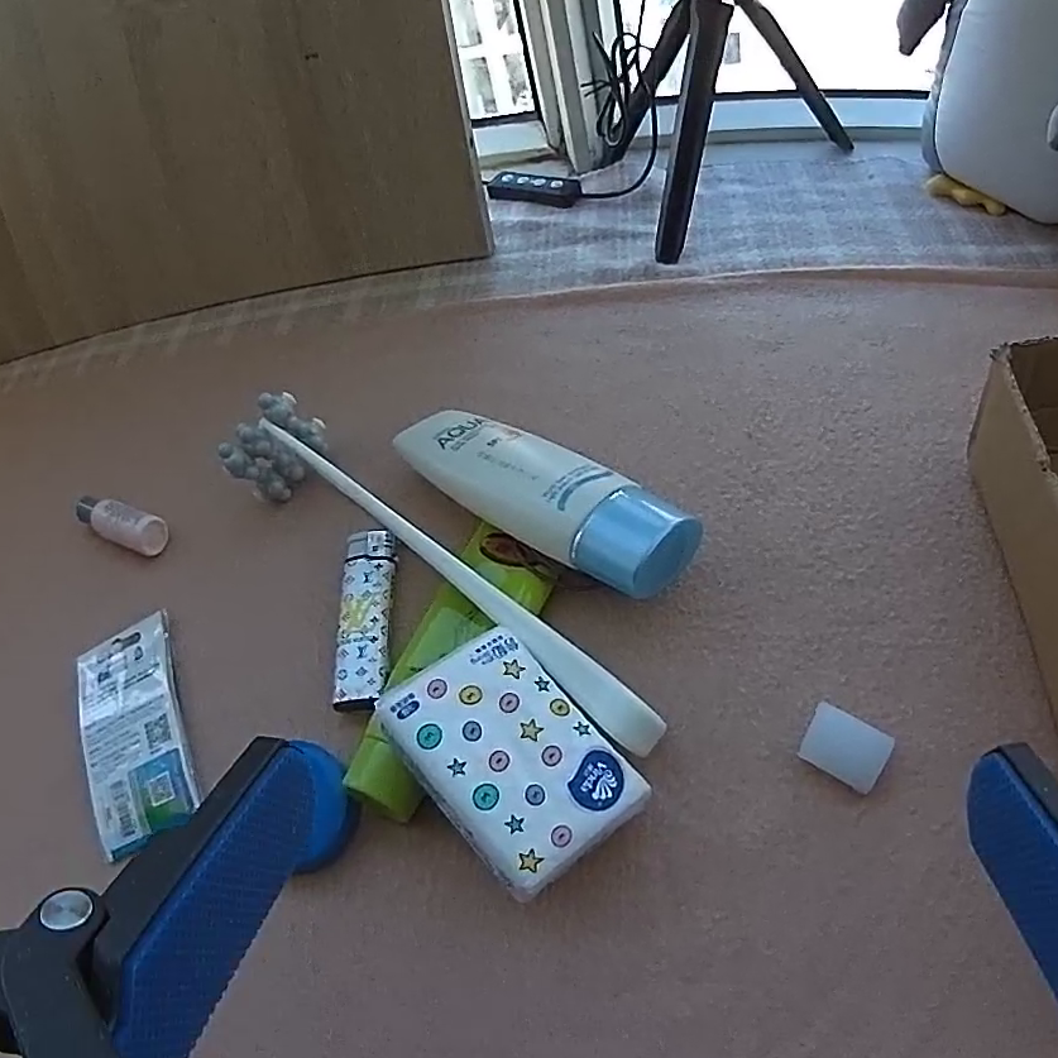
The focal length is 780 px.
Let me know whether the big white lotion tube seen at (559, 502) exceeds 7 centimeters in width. No.
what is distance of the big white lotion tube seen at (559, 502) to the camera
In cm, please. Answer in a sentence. The depth is 28.3 centimeters.
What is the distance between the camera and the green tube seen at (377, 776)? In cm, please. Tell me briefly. About 23.8 centimeters.
